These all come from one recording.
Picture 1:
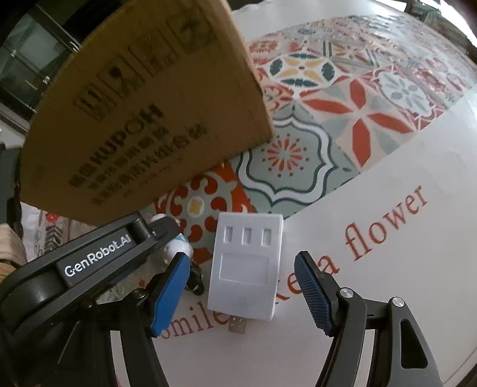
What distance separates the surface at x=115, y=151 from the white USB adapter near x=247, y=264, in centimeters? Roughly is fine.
Roughly 12 cm
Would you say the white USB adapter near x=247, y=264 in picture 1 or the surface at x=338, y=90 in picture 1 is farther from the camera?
The surface at x=338, y=90 in picture 1
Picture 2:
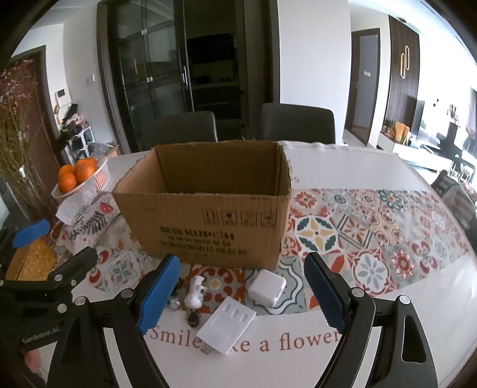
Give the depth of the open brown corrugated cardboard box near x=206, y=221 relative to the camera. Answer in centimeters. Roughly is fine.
Roughly 21 cm
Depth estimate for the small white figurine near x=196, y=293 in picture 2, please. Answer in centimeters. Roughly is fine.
Roughly 23 cm
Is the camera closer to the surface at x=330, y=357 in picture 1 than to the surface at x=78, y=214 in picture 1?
Yes
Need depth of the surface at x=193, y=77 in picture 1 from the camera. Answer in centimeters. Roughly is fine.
Roughly 9 cm
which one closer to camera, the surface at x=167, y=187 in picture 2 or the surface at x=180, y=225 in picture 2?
The surface at x=180, y=225 in picture 2
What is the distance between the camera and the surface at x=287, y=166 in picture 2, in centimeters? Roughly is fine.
Roughly 22 cm
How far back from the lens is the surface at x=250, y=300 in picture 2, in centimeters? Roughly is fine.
Roughly 24 cm
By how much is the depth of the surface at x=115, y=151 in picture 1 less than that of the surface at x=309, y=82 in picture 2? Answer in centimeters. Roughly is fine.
100 cm
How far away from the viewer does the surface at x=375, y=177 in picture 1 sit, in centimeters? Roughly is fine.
Roughly 13 cm
